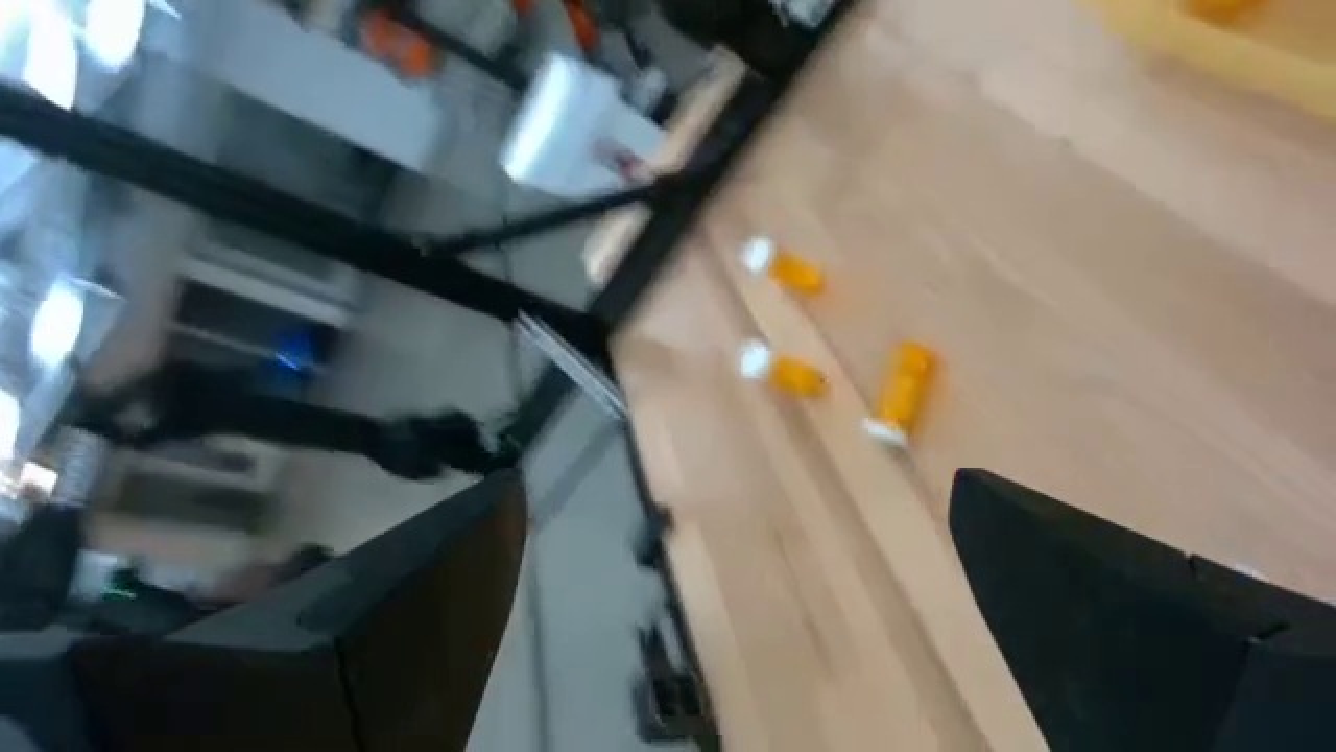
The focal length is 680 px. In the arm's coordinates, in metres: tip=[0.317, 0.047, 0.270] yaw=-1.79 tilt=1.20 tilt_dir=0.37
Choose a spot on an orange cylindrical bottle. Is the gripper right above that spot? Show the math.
Orange cylindrical bottle: at (796, 377)
Going straight down, the gripper lands at: (1311, 649)
Gap right in the picture ≈ -0.209 m
Gap up in the picture ≈ 0.206 m
Picture right, in the arm's axes = (cos(yaw), sin(yaw)) = (cos(-1.79), sin(-1.79)) = (-0.217, -0.976)
Picture up, in the arm's axes = (-sin(yaw), cos(yaw)) = (0.976, -0.217)
Move = gap right × picture right + gap up × picture up = -0.209 × (-0.217, -0.976) + 0.206 × (0.976, -0.217) = (0.246, 0.159) m
New position = tip + move = (0.317, 0.047) + (0.246, 0.159) = (0.563, 0.206) m
Length of the move = √(0.246² + 0.159²) = 0.293 m
Lined up (within 0.02 m)? 0.293 ≥ 0.02, so no
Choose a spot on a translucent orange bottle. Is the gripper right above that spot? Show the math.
Translucent orange bottle: at (767, 260)
Going straight down, the gripper lands at: (1311, 649)
Gap right in the picture ≈ -0.195 m
Gap up in the picture ≈ 0.287 m
Picture right, in the arm's axes = (cos(yaw), sin(yaw)) = (cos(-1.79), sin(-1.79)) = (-0.217, -0.976)
Picture up, in the arm's axes = (-sin(yaw), cos(yaw)) = (0.976, -0.217)
Move = gap right × picture right + gap up × picture up = -0.195 × (-0.217, -0.976) + 0.287 × (0.976, -0.217) = (0.322, 0.128) m
New position = tip + move = (0.317, 0.047) + (0.322, 0.128) = (0.639, 0.175) m
Length of the move = √(0.322² + 0.128²) = 0.347 m
Lined up (within 0.02 m)? 0.347 ≥ 0.02, so no
